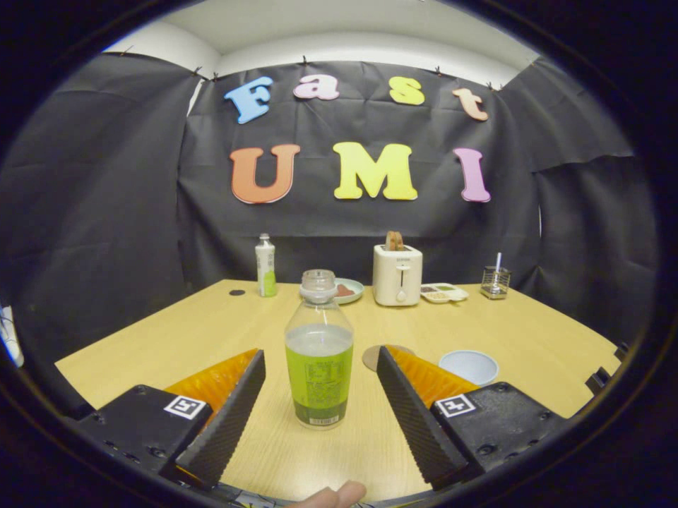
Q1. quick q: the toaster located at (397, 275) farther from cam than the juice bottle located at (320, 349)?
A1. Yes

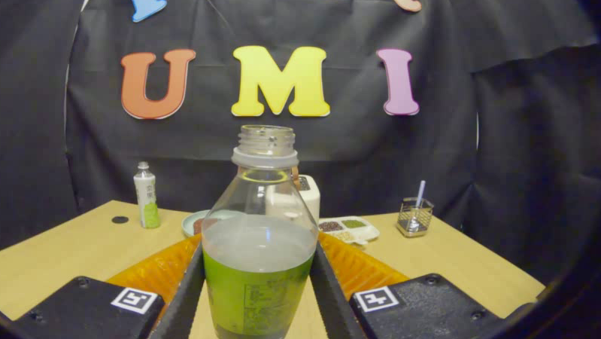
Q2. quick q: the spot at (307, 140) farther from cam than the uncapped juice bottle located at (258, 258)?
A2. Yes

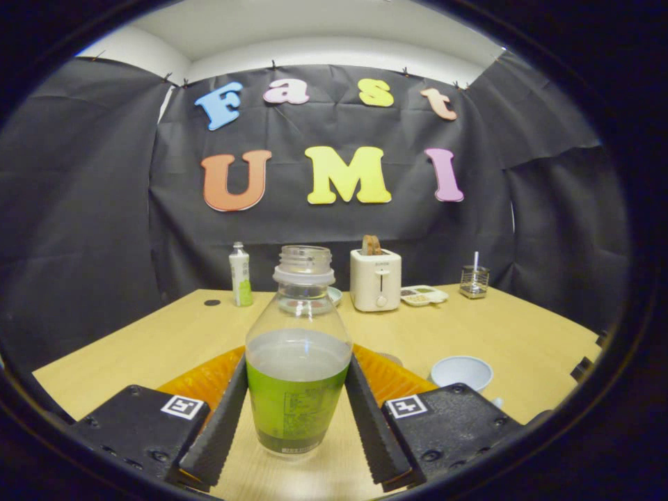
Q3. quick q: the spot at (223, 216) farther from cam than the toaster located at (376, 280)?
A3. Yes

